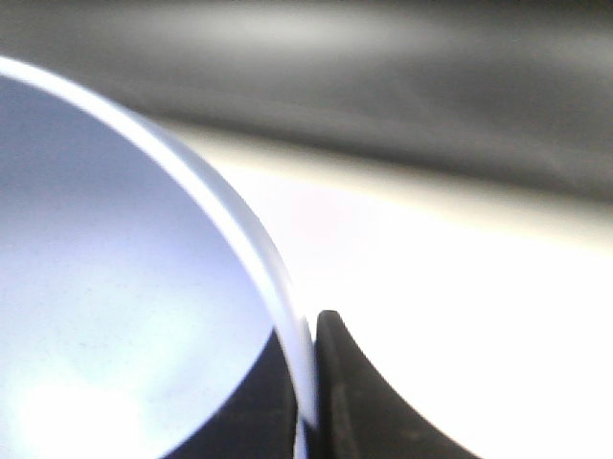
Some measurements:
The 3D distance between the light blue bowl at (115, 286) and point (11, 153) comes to 1.8in.
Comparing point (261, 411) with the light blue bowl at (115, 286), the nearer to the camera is point (261, 411).
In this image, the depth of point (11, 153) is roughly 4.9in.
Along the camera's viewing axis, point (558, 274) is 12.6in out.
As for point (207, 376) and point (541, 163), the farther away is point (541, 163).
